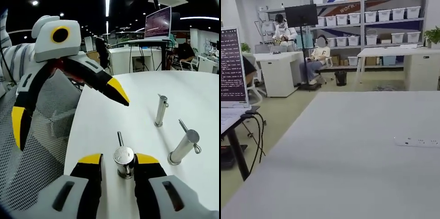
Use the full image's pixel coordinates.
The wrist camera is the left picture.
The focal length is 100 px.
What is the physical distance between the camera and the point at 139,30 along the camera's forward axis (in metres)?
3.58

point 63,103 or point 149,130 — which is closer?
point 149,130

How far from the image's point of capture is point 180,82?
0.31 metres

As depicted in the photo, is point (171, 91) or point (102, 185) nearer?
point (102, 185)

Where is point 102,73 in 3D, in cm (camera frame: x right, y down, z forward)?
(-1.1, -5.8, 14.7)

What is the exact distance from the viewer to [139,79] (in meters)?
0.37

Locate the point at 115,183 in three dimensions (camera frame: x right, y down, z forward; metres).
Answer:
(0.007, 0.104, 0.107)

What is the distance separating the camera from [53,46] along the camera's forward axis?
99mm

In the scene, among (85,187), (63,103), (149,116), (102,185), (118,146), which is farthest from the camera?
(63,103)

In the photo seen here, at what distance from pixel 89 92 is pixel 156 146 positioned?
283 mm

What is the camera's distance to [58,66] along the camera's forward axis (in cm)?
14.6

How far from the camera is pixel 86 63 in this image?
0.15 meters

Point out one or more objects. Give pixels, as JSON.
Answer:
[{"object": "chair", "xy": [38, 155]}]

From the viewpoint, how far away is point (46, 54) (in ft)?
0.34

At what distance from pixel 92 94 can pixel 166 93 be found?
24.5 centimetres

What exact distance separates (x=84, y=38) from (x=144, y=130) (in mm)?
6029

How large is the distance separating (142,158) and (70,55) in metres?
0.18

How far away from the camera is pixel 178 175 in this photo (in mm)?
89
